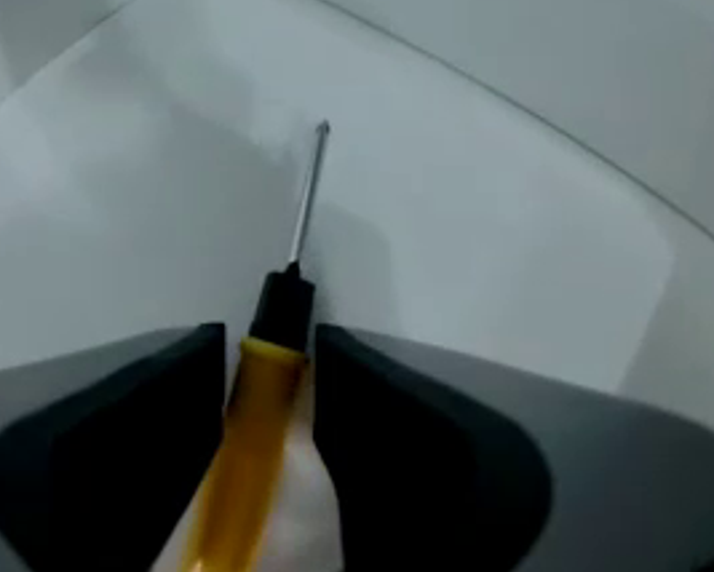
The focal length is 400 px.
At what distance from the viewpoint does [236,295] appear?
0.124 meters

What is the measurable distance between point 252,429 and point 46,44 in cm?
18.5

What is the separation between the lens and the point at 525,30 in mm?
106

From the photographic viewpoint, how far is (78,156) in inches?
5.10

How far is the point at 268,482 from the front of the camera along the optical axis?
0.124 metres

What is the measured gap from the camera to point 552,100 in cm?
12.4

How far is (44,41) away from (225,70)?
0.314 ft

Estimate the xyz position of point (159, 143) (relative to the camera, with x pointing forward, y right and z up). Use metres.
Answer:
(0.132, -0.073, 0.050)

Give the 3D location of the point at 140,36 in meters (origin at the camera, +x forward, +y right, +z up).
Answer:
(0.141, -0.098, 0.109)

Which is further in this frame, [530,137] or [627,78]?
[530,137]

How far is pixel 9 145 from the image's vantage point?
0.129 m

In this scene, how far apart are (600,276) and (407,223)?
0.063 meters

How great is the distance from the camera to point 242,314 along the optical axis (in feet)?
0.403

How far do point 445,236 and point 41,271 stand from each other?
13.9 centimetres

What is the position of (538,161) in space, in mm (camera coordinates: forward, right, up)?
(133, 63, 38)

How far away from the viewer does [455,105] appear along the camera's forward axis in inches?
5.36

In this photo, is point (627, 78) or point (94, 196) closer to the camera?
point (627, 78)

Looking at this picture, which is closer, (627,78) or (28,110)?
(627,78)

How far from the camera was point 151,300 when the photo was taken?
4.81 inches

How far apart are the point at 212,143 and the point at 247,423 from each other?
9.3 centimetres
